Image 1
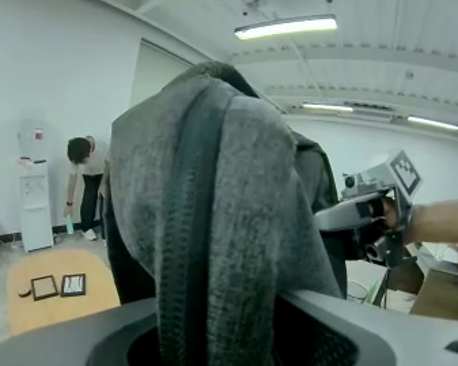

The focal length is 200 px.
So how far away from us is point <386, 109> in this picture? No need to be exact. 3.8 m.
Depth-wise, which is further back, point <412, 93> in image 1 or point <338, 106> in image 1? Point <338, 106> in image 1.
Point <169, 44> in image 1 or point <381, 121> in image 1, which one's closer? Point <169, 44> in image 1.
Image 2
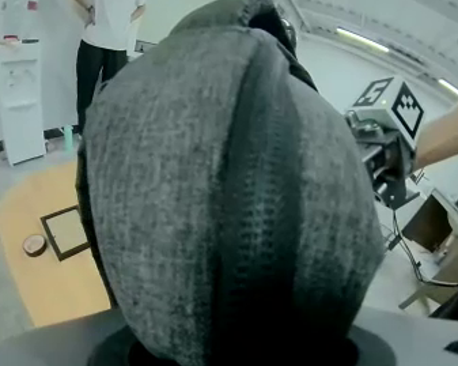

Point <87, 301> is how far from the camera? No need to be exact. 0.3 m.
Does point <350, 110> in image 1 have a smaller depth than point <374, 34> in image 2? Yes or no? No.
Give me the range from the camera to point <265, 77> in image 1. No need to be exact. 4.0 m.
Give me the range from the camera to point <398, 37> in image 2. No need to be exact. 2.7 m.
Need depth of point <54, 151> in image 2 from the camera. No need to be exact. 1.3 m.
